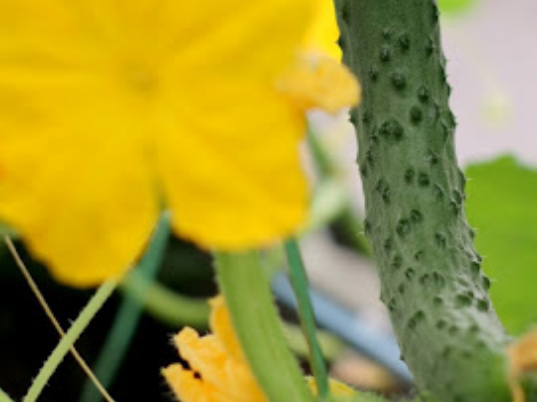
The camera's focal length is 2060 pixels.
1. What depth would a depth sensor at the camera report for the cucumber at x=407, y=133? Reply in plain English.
The cucumber at x=407, y=133 lies at roughly 0.445 m from the camera.
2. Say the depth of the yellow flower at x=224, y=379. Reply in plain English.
The photo places the yellow flower at x=224, y=379 at a depth of 0.427 m.
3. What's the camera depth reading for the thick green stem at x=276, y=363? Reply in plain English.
The thick green stem at x=276, y=363 has a depth from the camera of 0.393 m.
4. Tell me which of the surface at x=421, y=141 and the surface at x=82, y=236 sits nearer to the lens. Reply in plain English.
Out of the surface at x=421, y=141 and the surface at x=82, y=236, closest to the camera is the surface at x=82, y=236.
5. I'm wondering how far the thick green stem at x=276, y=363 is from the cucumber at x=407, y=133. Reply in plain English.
The distance separating the cucumber at x=407, y=133 and the thick green stem at x=276, y=363 is roughly 0.071 m.
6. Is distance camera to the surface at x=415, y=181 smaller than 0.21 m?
No
